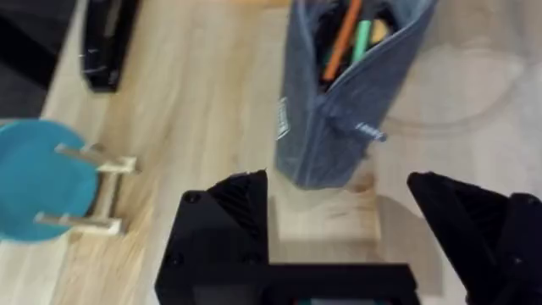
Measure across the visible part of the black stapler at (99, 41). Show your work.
Physical span ≈ 5.2 cm
Edge pixels: (83, 39), (127, 47)
Apparent span = sqrt((127 - 83)^2 + (47 - 39)^2) = 45 px
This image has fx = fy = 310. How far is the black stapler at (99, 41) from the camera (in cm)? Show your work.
Distance = focal length * physical span / apparent span = 310 * 5.2 / 45 = 35.8 cm
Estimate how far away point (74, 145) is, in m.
0.311
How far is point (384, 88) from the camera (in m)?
0.282
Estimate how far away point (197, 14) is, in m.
0.406
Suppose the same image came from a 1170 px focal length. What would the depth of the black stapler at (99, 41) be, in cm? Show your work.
Distance = focal length * physical span / apparent span = 1170 * 5.2 / 45 = 135.2 cm
